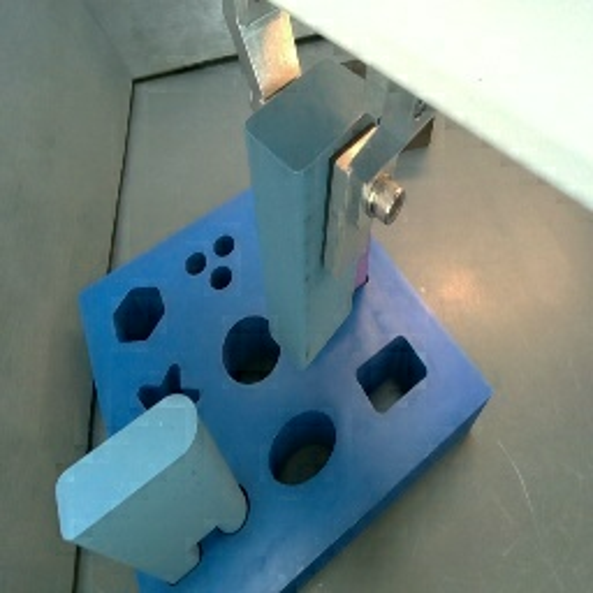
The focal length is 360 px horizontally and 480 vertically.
Prompt: Distance of pixel column 591, row 221 from the lens, in centimeters? No need to be exact. Leave out the unit.
Response: 35

Prompt: Distance of pixel column 327, row 387 from the lens, in centimeters? No need to be exact. Leave out the unit.
Response: 25

Prompt: Distance of pixel column 387, row 290 from the lens, in centimeters? No need to be exact. Leave out the unit.
Response: 28

Prompt: Distance of pixel column 288, row 137 from the lens, in centimeters? No need to be exact. Leave out the unit.
Response: 12

Prompt: Distance of pixel column 362, row 506 from the lens, in centimeters? No need to be exact. Leave out the unit.
Response: 21

Prompt: Distance of pixel column 367, row 144 from the lens, in centimeters? No need to be exact. Leave out the unit.
Response: 11

